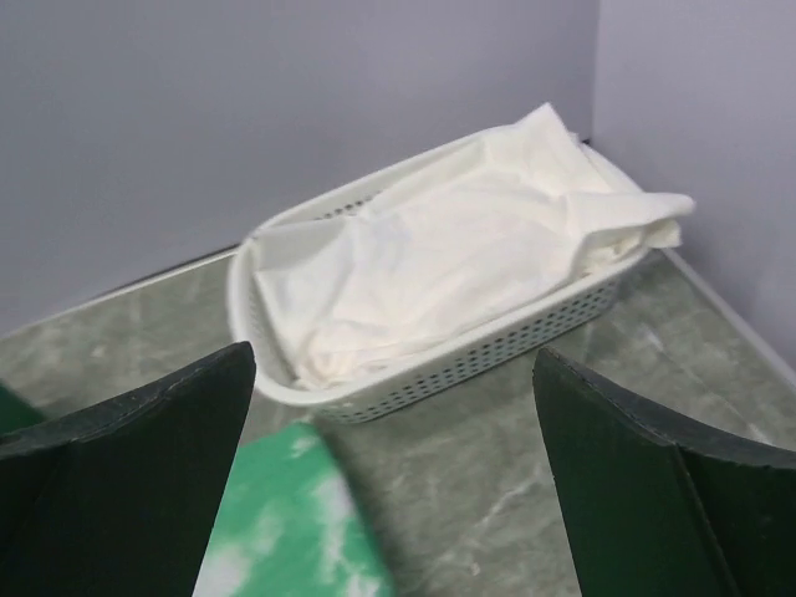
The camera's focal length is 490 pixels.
[request] Give the straight-line distance between the fabric at <513, 217> and the tool tip.
1: 0.621 meters
2: 0.311 meters
[reply] 2
